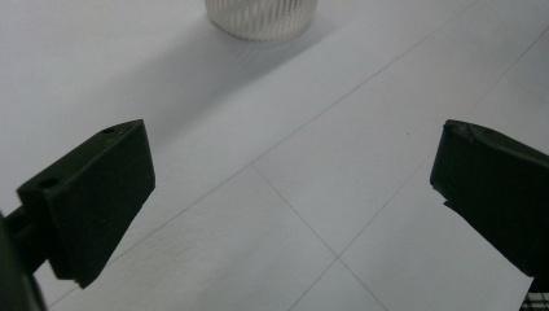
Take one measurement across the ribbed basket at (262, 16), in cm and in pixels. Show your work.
Physical span ≈ 10.3 cm
Opposite edges: (211, 20), (310, 20)
Span in pixels = 310 - 211 = 99 px
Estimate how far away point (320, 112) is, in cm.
25.4
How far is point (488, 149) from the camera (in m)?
0.071
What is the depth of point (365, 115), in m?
0.259
